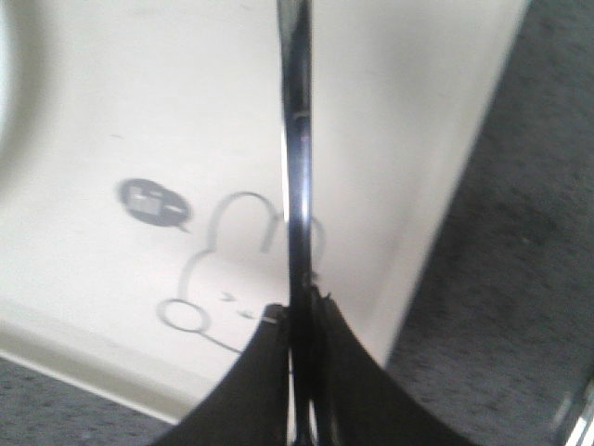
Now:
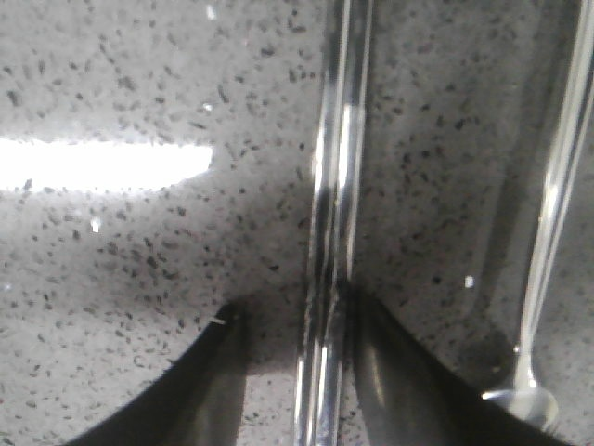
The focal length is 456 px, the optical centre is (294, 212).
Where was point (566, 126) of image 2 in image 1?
out of view
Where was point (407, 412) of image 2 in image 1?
on the gripper
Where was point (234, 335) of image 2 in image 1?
on the gripper
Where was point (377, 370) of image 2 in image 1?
on the gripper
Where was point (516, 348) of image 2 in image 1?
out of view
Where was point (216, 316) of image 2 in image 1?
on the gripper
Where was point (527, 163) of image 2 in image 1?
out of view
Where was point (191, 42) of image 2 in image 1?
out of view
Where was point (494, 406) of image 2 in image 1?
on the gripper
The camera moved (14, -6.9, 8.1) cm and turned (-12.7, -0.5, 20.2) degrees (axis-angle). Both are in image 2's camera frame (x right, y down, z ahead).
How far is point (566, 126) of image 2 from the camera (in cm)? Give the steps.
Same point in image 1: out of view, so can't triangulate
Estimated depth ~ 10.9 cm
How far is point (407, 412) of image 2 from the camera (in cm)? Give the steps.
Same point in image 1: it moves with the camera, so can't triangulate
Estimated depth ~ 7.1 cm
